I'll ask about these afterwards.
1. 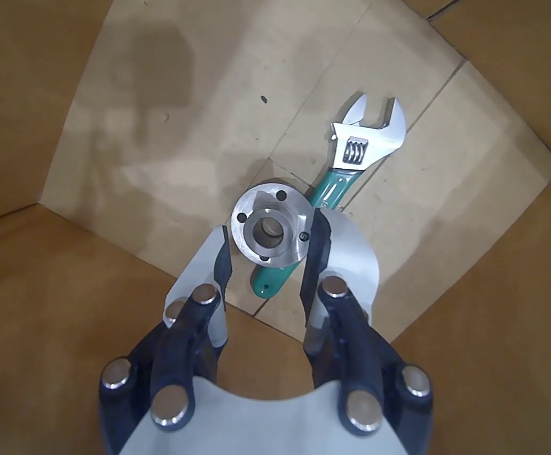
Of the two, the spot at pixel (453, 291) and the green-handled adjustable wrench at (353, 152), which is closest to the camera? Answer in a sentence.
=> That would be the green-handled adjustable wrench at (353, 152).
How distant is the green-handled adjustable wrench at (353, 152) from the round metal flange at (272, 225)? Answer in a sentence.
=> It comes to 2.7 inches.
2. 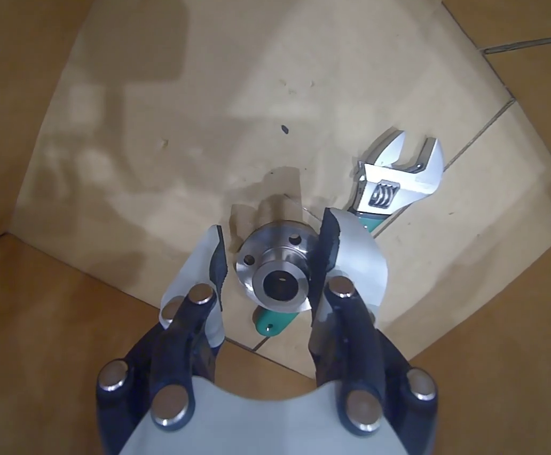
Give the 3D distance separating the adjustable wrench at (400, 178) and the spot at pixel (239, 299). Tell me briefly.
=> approx 4.9 inches
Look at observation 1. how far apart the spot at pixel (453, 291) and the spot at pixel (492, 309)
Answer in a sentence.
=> I get 1.3 inches.
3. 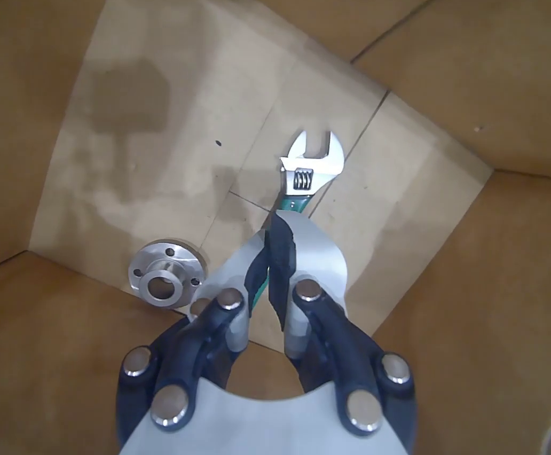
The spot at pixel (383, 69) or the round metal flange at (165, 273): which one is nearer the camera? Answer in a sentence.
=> The spot at pixel (383, 69) is the nearer one.
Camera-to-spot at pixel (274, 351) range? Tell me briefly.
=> Depth: 9.2 inches.
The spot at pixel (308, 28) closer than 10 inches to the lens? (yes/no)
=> Yes
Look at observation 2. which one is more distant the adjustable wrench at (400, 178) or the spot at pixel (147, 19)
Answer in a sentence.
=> I think the adjustable wrench at (400, 178).
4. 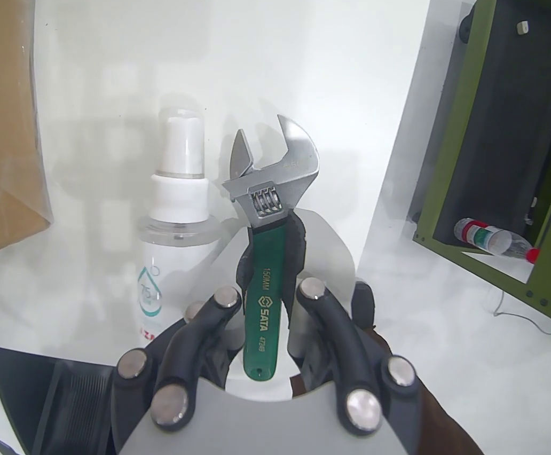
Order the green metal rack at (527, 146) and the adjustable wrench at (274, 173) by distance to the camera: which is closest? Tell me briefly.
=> the adjustable wrench
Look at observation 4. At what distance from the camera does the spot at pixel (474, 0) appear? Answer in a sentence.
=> I'd estimate 24.5 inches.
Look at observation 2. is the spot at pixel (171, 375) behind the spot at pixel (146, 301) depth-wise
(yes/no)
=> No
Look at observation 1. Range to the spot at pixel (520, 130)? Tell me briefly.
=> Maybe 6.3 inches.
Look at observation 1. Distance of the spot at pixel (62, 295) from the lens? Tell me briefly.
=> Roughly 5.2 inches from the viewpoint.
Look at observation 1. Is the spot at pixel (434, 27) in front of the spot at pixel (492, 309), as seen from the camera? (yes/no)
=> Yes
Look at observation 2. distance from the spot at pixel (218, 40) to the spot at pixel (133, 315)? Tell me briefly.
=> Around 6.2 inches.
